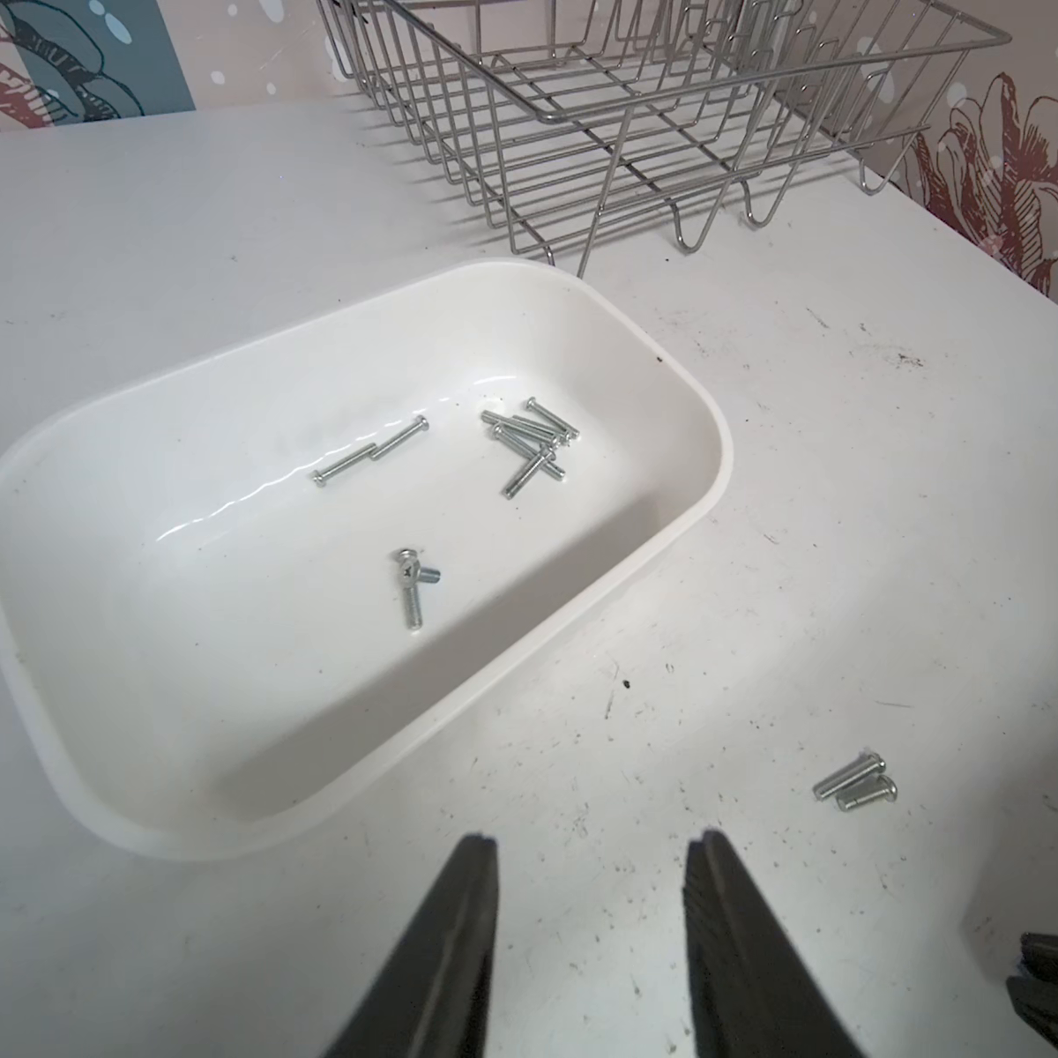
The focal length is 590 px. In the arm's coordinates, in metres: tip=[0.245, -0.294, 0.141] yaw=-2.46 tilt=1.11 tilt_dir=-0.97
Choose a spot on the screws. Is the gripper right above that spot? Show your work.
Screws: at (412, 596)
Where the gripper would land: (528, 924)
Gap right in the picture ≈ -0.057 m
Gap up in the picture ≈ 0.109 m
Picture right, in the arm's axes = (cos(yaw), sin(yaw)) = (cos(-2.46), sin(-2.46)) = (-0.777, -0.630)
Picture up, in the arm's axes = (-sin(yaw), cos(yaw)) = (0.630, -0.777)
Move = gap right × picture right + gap up × picture up = -0.057 × (-0.777, -0.630) + 0.109 × (0.630, -0.777) = (0.113, -0.049) m
Goal = tip + move = (0.245, -0.294) + (0.113, -0.049) = (0.358, -0.343) m
Length of the move = √(0.113² + (-0.049)²) = 0.123 m
Lined up (within 0.02 m)? 0.123 ≥ 0.02, so no
